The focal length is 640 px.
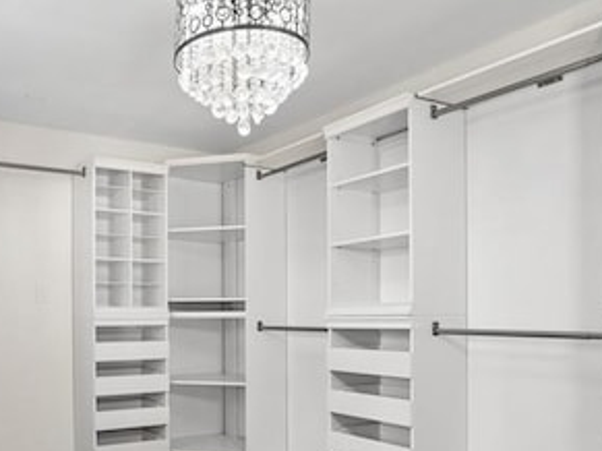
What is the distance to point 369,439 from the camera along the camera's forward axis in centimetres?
346

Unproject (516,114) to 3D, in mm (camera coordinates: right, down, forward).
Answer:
(984, -505, 3429)

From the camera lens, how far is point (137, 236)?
4499 millimetres

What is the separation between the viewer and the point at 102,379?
4042 mm

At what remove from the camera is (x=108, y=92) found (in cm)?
377

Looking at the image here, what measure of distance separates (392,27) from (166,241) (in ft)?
6.98

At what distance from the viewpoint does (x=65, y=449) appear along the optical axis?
4167 mm

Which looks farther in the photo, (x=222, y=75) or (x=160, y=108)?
(x=160, y=108)

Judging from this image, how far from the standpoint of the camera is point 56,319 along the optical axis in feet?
14.0

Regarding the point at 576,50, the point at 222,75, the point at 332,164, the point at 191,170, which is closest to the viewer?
the point at 222,75

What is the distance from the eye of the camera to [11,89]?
3.63m

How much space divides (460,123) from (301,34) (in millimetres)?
1599

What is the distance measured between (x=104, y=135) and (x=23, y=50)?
149 centimetres

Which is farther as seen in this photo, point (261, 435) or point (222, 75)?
point (261, 435)

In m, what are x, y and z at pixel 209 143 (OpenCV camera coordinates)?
(-0.73, -0.63, 5.06)

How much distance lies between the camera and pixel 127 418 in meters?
4.10

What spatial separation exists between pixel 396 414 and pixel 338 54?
6.11 ft

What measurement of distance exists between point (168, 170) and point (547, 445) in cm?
294

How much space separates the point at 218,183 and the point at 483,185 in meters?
2.36

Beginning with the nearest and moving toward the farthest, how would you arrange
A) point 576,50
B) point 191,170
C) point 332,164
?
point 576,50 → point 332,164 → point 191,170

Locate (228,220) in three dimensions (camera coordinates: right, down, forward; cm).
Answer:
(-61, -4, 523)

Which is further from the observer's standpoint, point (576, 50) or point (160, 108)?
point (160, 108)

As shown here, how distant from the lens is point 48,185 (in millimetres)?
4333
